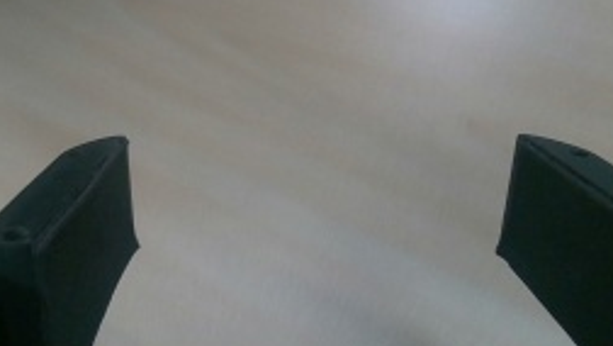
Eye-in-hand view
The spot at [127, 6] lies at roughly 21 centimeters from the camera.
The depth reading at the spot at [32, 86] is 18 centimeters.
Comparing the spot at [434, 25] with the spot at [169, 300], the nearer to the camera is the spot at [169, 300].
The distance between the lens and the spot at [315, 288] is 15 centimeters.
